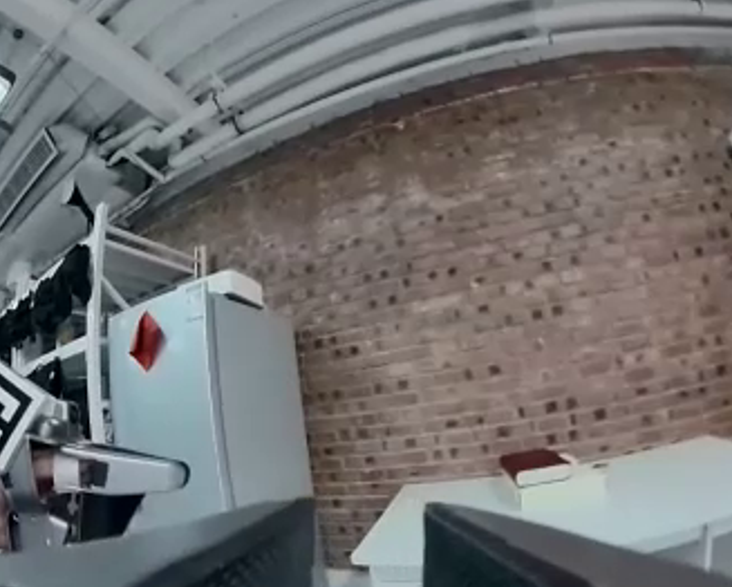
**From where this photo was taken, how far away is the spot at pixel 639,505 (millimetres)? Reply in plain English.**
From the lens, the spot at pixel 639,505 is about 607 millimetres away.

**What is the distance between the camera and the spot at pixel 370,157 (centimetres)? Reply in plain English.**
The estimated depth of the spot at pixel 370,157 from the camera is 162.9 centimetres.

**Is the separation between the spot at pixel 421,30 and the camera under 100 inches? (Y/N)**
Y

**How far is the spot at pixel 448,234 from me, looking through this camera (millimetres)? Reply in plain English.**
From where the picture was taken, the spot at pixel 448,234 is about 1409 millimetres away.

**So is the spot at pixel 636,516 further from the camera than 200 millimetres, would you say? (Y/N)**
Y

